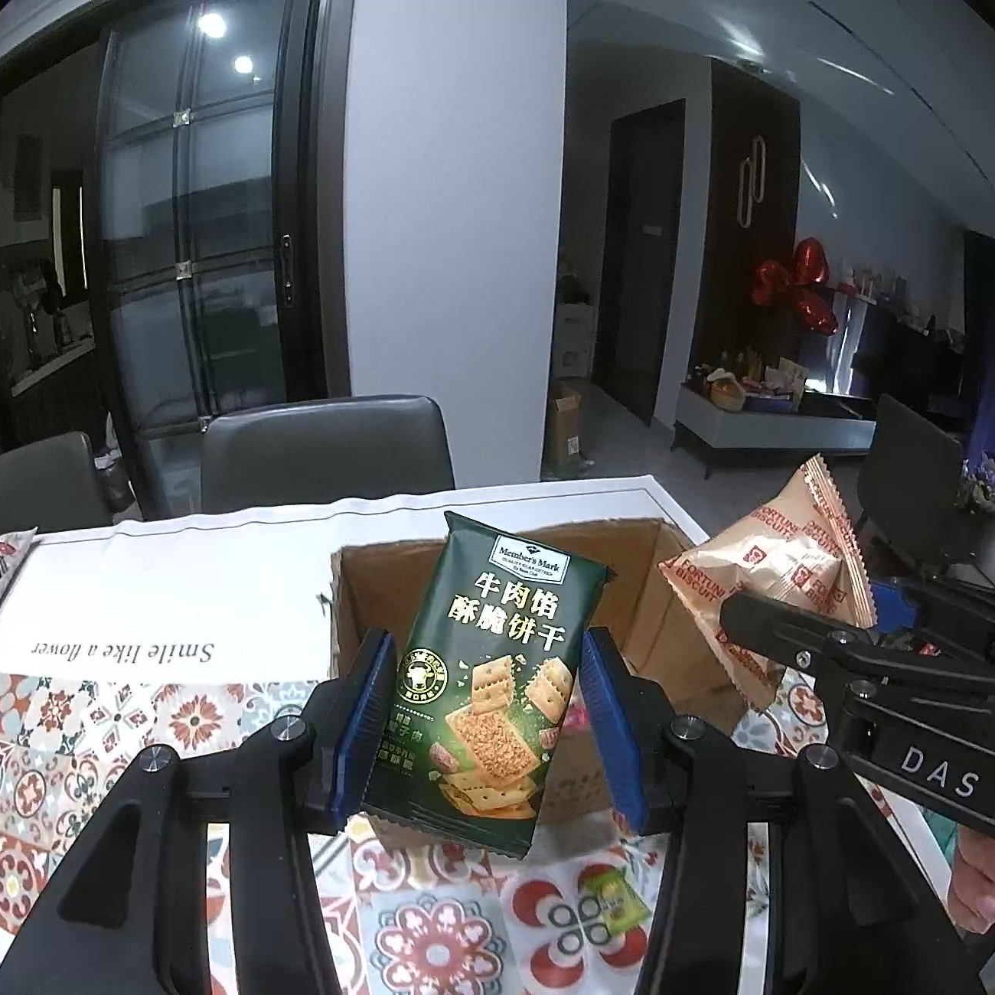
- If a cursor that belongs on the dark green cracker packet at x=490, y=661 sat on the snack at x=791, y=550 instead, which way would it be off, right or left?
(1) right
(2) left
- (1)
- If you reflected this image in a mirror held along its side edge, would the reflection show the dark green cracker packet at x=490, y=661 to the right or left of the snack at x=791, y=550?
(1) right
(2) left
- (1)
